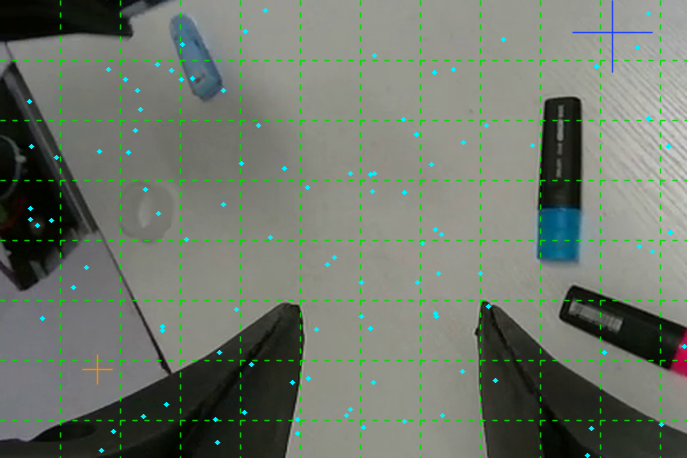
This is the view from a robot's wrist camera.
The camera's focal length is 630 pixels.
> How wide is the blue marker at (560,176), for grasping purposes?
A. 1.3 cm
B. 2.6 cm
B
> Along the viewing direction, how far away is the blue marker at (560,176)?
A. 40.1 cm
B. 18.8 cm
A
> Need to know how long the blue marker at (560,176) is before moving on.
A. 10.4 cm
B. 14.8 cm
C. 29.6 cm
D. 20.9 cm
A
